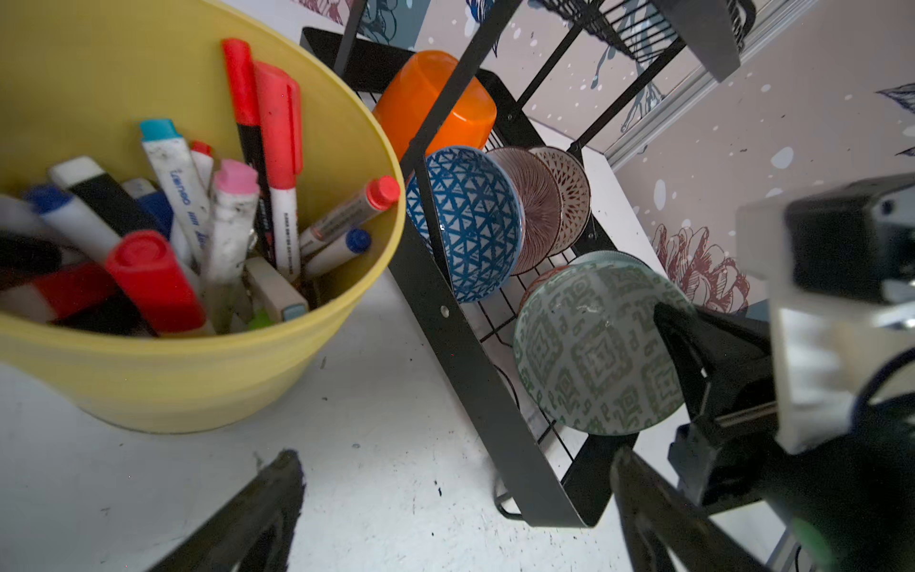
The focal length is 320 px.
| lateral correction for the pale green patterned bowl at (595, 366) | right |
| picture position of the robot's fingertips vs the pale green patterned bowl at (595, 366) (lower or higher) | lower |
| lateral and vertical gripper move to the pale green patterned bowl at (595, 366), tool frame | right: 116 millimeters, down: 88 millimeters |
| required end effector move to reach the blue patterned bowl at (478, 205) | right: 21 millimeters, up: 21 millimeters, forward: 194 millimeters |
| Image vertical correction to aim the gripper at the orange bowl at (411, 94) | up |
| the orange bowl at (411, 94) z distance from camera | 276 millimeters |
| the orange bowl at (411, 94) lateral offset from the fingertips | left: 34 millimeters |
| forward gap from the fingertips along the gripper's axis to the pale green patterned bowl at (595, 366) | 140 millimeters |
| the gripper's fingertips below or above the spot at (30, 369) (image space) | below |
